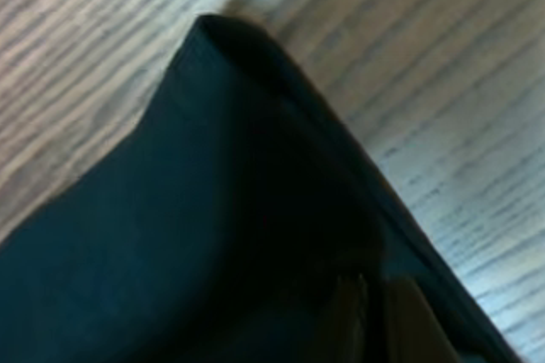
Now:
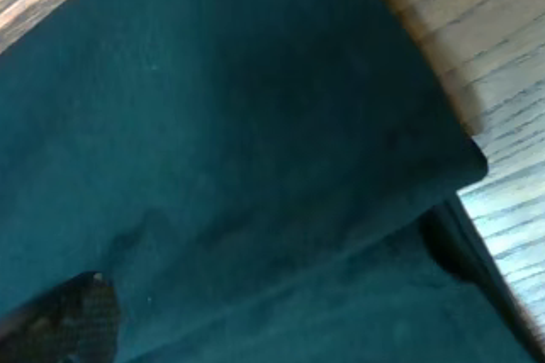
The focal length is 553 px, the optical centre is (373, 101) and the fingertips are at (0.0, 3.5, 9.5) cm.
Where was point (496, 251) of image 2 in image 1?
[506, 325]
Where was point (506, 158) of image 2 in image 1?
[504, 234]
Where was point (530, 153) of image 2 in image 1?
[526, 226]
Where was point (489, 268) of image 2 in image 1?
[497, 343]
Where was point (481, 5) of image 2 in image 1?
[461, 97]
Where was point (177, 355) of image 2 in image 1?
out of view
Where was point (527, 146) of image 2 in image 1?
[521, 220]
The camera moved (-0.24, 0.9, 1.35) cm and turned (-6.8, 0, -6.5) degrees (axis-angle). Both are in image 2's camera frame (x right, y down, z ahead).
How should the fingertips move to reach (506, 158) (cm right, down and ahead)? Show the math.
Match in image 1: (504, 234)
Lens distortion: small
Corrected for the turn = (504, 234) rotated by (6.8, 0, 6.5) degrees = (489, 180)
Shift in y = 180 − 158 = 22 px
Pixels from centre = 180 − 101 = 79 px
Depth = (focal length × move down − pixels from centre × move ahead) / shift = (553 × 0.9 − 79 × 1.35) / 22 = (497.7 − 106.65) / 22 = 391.05 / 22 = 17.8 cm
Right of the camera = (x − centre x) × depth / focal length = (506 − 373) × 17.8 / 553 = 4.3 cm
Down from the camera = (y − centre y) × depth / focal length = (158 − 101) × 17.8 / 553 = 1.8 cm
From the fingertips = (right, down, depth) − fingertips = (4.3, 1.8, 17.8) − (0.0, 3.5, 9.5) = (4.3, -1.7, 8.3) cm
Between the fingers? no
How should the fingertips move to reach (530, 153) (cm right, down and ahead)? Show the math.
Match in image 1: (526, 226)
Lens distortion: small
Corrected for the turn = (526, 226) rotated by (6.8, 0, 6.5) degrees = (512, 175)
Shift in y = 175 − 153 = 22 px
Pixels from centre = 175 − 101 = 74 px
Depth = (focal length × move down − pixels from centre × move ahead) / shift = (553 × 0.9 − 74 × 1.35) / 22 = (497.7 − 99.9) / 22 = 397.8 / 22 = 18.1 cm
Right of the camera = (x − centre x) × depth / focal length = (530 − 373) × 18.1 / 553 = 5.1 cm
Down from the camera = (y − centre y) × depth / focal length = (153 − 101) × 18.1 / 553 = 1.7 cm
From the fingertips = (right, down, depth) − fingertips = (5.1, 1.7, 18.1) − (0.0, 3.5, 9.5) = (5.1, -1.8, 8.6) cm
Between the fingers? no
